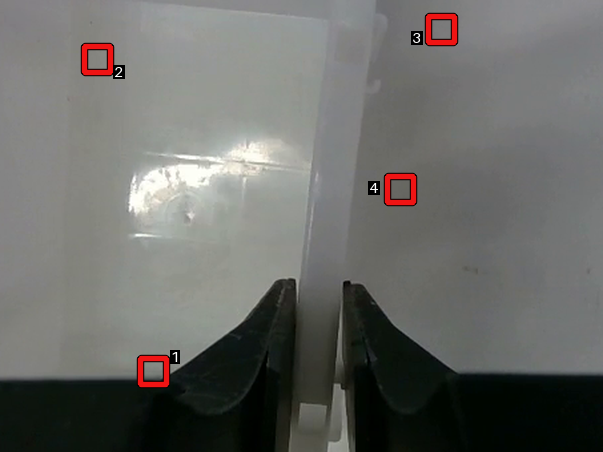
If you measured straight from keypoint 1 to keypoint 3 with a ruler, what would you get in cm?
18.2
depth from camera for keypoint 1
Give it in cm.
22.2
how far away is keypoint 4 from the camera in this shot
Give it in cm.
21.0
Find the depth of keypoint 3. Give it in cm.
20.2
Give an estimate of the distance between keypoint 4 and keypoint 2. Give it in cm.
12.8
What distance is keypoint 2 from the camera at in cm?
20.1
